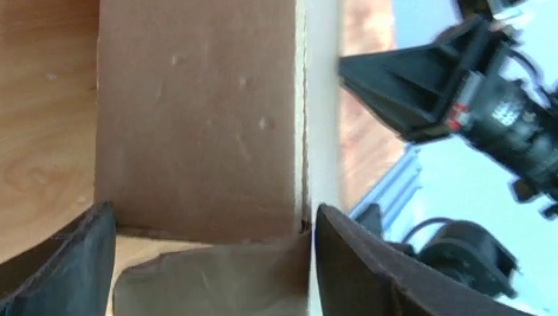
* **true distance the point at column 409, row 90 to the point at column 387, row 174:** 28.9 centimeters
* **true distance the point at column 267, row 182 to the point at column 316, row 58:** 21.8 centimeters
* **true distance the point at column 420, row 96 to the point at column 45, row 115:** 27.5 centimeters
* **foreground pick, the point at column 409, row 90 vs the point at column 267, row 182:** The point at column 267, row 182
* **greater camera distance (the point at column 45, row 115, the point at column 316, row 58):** The point at column 316, row 58
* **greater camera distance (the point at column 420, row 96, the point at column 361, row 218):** The point at column 361, row 218
